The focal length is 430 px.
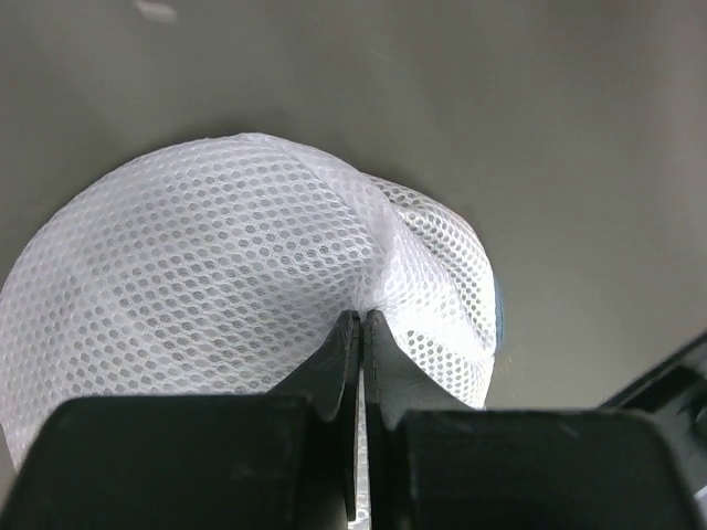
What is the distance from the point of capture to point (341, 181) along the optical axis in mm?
150

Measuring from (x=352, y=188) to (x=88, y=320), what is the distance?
0.097 metres

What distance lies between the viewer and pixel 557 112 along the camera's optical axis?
0.194 m

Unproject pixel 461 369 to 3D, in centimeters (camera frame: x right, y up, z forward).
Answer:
(4.3, -4.4, 18.3)

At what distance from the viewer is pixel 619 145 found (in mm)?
210

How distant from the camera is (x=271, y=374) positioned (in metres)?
0.147

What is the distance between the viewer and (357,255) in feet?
0.486

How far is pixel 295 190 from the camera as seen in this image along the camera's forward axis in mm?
147

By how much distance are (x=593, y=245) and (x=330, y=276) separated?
0.158 metres

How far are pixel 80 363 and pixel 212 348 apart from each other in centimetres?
4.2

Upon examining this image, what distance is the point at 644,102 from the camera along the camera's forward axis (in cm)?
20.6

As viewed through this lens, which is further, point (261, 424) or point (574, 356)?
point (574, 356)

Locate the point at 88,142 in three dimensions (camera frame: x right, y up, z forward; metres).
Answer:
(-0.093, 0.042, 0.147)

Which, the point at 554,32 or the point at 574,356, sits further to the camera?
the point at 574,356

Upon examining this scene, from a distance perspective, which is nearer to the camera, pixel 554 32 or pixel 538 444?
pixel 538 444

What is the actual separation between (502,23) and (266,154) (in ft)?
0.362

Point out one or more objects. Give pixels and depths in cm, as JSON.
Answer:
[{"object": "laundry bag", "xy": [222, 266], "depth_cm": 14.4}]

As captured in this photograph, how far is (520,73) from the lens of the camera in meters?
0.182
